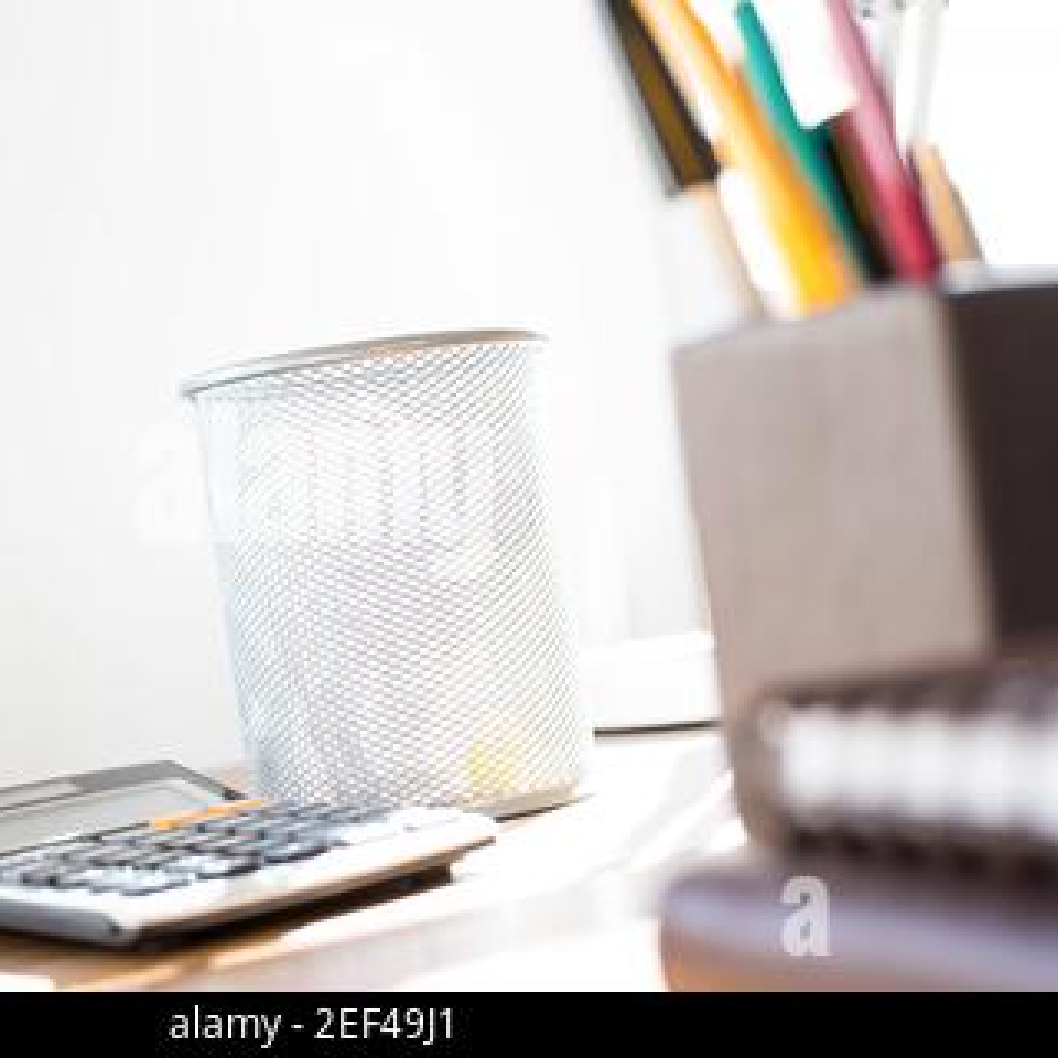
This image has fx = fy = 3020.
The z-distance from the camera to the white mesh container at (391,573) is 95.9 cm.
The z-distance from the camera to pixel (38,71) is 125.1 cm.
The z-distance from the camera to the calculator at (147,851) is 86.3 cm.
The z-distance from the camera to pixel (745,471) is 69.3 cm.
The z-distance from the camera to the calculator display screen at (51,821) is 95.5 cm.
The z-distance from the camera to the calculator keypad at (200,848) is 86.0 cm.
